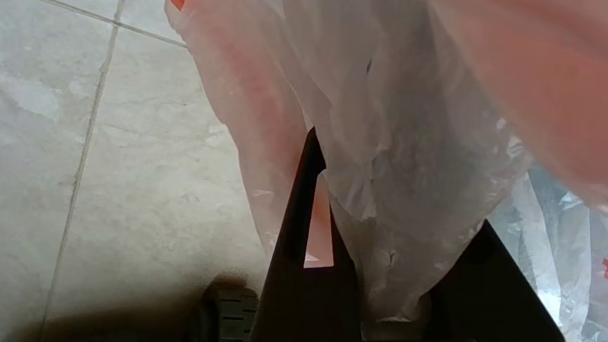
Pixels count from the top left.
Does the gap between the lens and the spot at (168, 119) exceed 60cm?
no

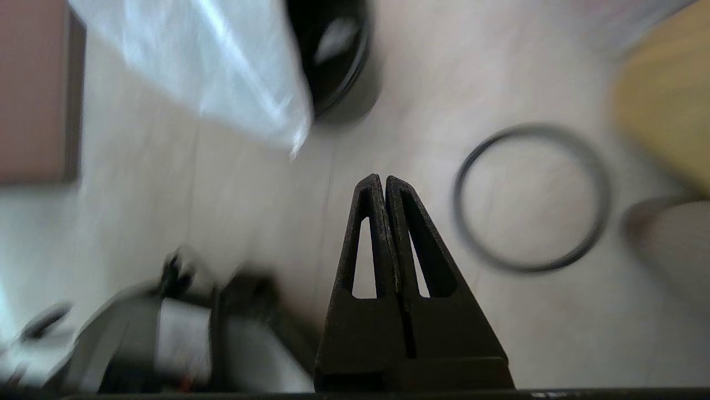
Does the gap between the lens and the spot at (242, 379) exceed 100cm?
no

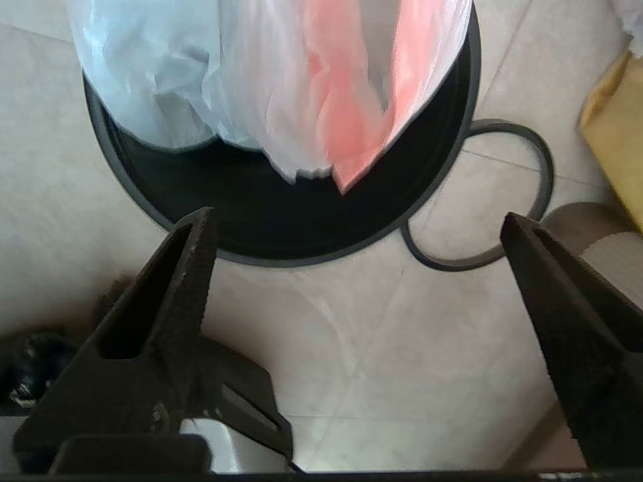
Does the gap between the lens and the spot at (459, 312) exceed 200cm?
no

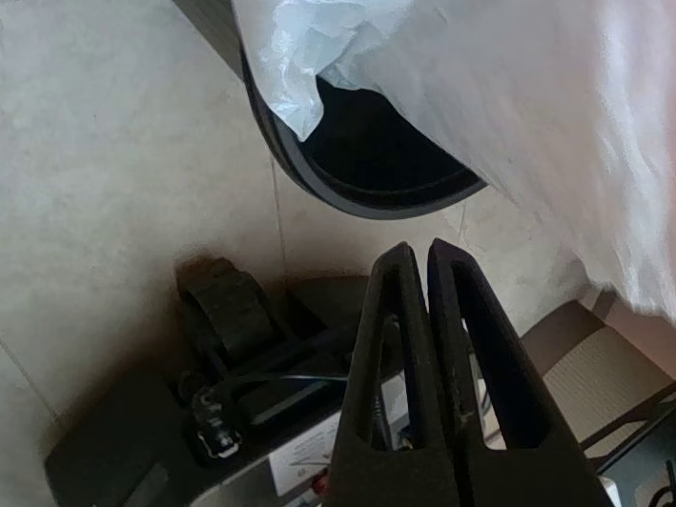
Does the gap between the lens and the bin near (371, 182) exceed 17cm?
yes

